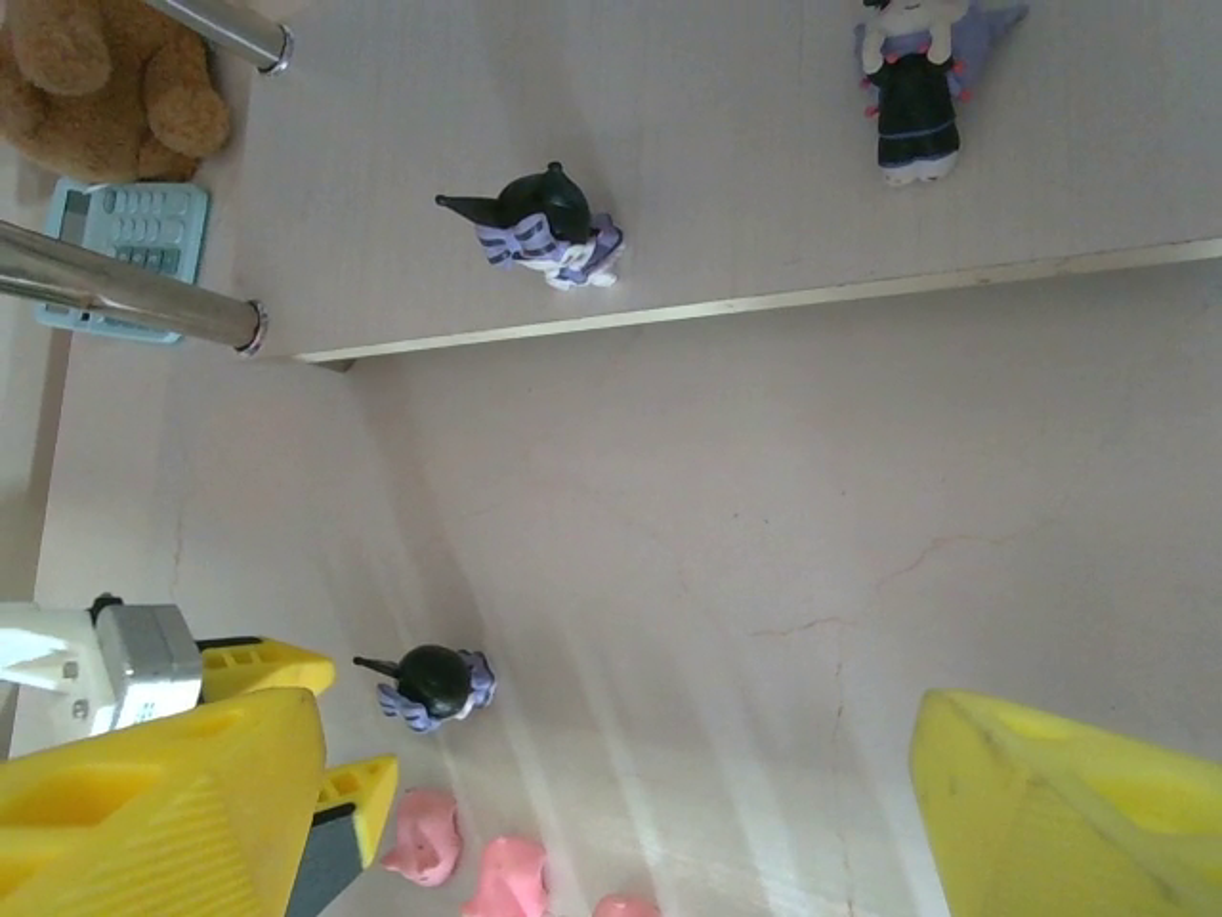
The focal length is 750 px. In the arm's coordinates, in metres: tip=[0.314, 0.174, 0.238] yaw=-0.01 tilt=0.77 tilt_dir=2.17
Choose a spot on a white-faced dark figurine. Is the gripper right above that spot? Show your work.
White-faced dark figurine: at (927, 48)
Spot straight below the gripper: (899, 619)
Offset right in the image ≈ 0.030 m
Offset up in the image ≈ 0.164 m
Image right, in the arm's axes = (cos(yaw), sin(yaw)) = (cos(-0.01), sin(-0.01)) = (1.000, -0.010)
Image up, in the arm's axes = (-sin(yaw), cos(yaw)) = (0.010, 1.000)
Move = offset right · image right + offset up · image up = 0.030 · (1.000, -0.010) + 0.164 · (0.010, 1.000) = (0.032, 0.164) m
Goal = tip + move = (0.314, 0.174) + (0.032, 0.164) = (0.346, 0.338) m
Distance to move = √(0.032² + 0.164²) = 0.167 m
Lined up (within 0.02 m)? 0.167 ≥ 0.02, so no
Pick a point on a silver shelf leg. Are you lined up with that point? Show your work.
Silver shelf leg: at (44, 268)
Spot straight below the gripper: (899, 619)
Offset right in the image ≈ -0.309 m
Offset up in the image ≈ 0.142 m
Image right, in the arm's axes = (cos(yaw), sin(yaw)) = (cos(-0.01), sin(-0.01)) = (1.000, -0.010)
Image up, in the arm's axes = (-sin(yaw), cos(yaw)) = (0.010, 1.000)
Move = offset right · image right + offset up · image up = -0.309 · (1.000, -0.010) + 0.142 · (0.010, 1.000) = (-0.308, 0.145) m
Goal = tip + move = (0.314, 0.174) + (-0.308, 0.145) = (0.006, 0.319) m
Distance to move = √((-0.308)² + 0.145²) = 0.340 m
Lined up (within 0.02 m)? 0.340 ≥ 0.02, so no
